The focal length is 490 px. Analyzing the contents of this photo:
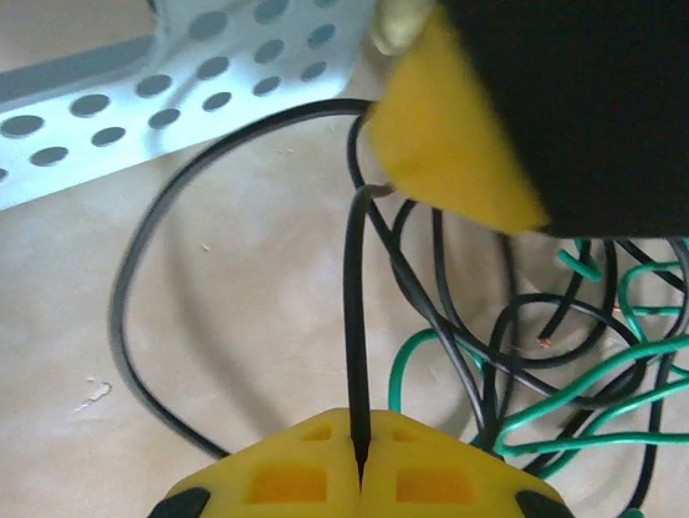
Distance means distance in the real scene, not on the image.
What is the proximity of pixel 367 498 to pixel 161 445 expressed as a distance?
0.09m

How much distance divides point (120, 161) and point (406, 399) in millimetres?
108

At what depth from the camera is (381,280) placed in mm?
152

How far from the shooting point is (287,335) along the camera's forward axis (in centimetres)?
14.3

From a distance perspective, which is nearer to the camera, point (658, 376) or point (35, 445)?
point (35, 445)

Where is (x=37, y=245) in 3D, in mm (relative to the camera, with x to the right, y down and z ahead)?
(-86, -4, 139)

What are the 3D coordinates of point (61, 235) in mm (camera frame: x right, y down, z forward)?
(-81, -7, 141)

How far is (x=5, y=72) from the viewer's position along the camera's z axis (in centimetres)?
9.1

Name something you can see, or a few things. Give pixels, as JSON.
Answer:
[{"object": "black cable", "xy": [356, 316]}]

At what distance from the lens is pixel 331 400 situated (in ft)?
0.46

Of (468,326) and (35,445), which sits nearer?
(35,445)

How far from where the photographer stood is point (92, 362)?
13.3 cm

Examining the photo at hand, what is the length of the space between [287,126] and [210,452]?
0.10 m

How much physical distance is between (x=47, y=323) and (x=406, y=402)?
0.10 meters

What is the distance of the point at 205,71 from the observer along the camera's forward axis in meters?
0.12

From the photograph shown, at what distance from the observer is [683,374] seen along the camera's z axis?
156 mm

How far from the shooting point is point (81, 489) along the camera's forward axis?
12.4 cm
